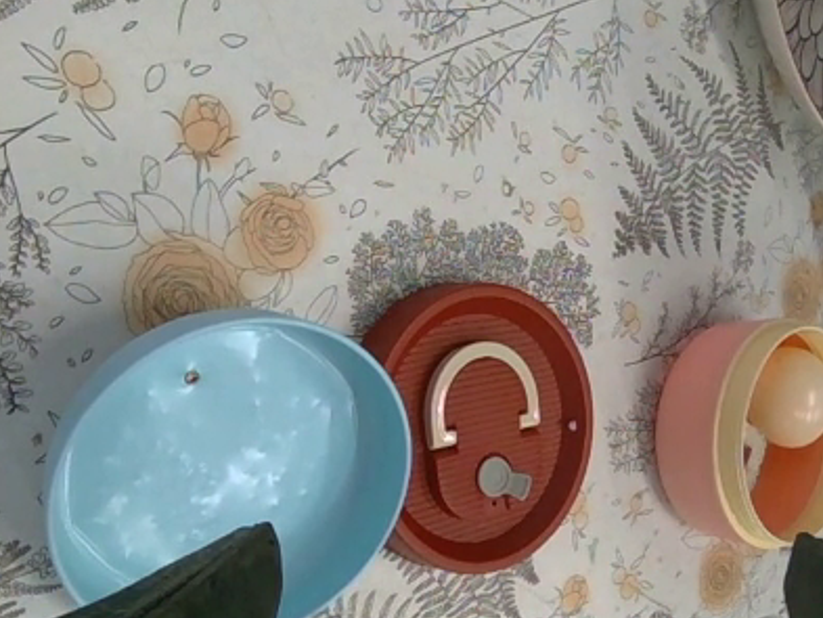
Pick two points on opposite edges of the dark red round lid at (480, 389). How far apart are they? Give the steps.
Actual size ≈ 11.4 cm
Endpoints: (467, 284), (503, 568)
Size in the image = √((503 - 467)² + (568 - 284)²) = 286 px
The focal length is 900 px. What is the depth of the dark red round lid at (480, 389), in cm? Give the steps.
Distance = focal length × actual size / size in the image = 900 × 11.4 / 286 = 35.9 cm
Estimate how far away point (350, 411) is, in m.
0.305
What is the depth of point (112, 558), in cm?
27.1
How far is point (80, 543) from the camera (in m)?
0.262
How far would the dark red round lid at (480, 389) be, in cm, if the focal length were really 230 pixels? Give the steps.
Distance = focal length × actual size / size in the image = 230 × 11.4 / 286 = 9.2 cm
